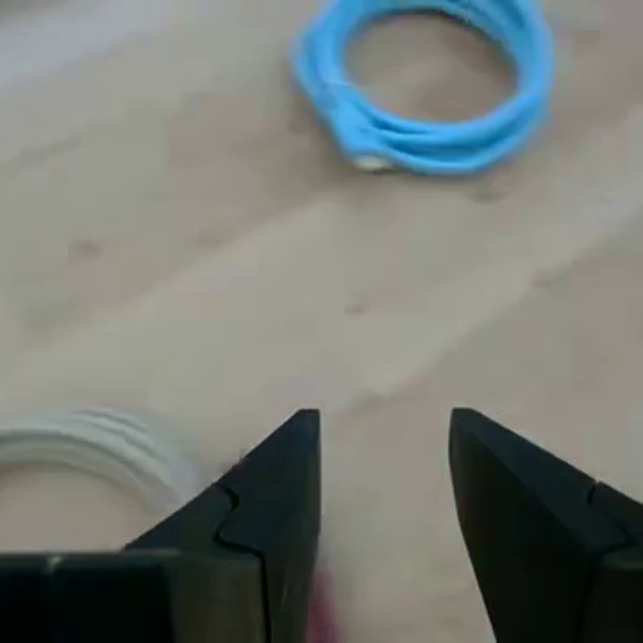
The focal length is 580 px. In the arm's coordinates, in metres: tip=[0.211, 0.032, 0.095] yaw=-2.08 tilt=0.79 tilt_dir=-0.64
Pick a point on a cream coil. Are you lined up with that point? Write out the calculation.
Cream coil: pixel (24, 454)
Going straight down, the gripper lands at: (318, 509)
Offset right in the picture ≈ -0.109 m
Offset up in the picture ≈ 0.018 m
Picture right, in the arm's axes = (cos(yaw), sin(yaw)) = (cos(-2.08), sin(-2.08)) = (-0.487, -0.873)
Picture up, in the arm's axes = (-sin(yaw), cos(yaw)) = (0.873, -0.487)
Move = offset right × picture right + offset up × picture up = -0.109 × (-0.487, -0.873) + 0.018 × (0.873, -0.487) = (0.069, 0.086) m
Target = tip + move = (0.211, 0.032) + (0.069, 0.086) = (0.280, 0.118) m
Distance to move = √(0.069² + 0.086²) = 0.110 m
Lined up (within 0.02 m)? 0.110 ≥ 0.02, so no
